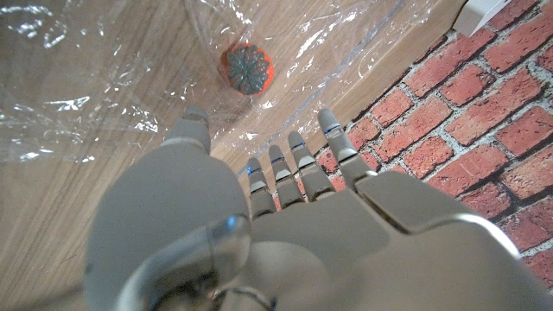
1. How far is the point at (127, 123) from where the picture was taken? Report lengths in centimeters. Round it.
17 cm.
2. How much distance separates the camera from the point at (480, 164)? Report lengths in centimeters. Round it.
42 cm.
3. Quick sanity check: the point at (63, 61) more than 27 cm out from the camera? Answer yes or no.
No.
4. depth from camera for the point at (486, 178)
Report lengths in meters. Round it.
0.41 m.
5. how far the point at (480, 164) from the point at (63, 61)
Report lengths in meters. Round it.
0.66 m.
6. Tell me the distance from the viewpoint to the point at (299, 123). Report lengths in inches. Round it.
14 in.
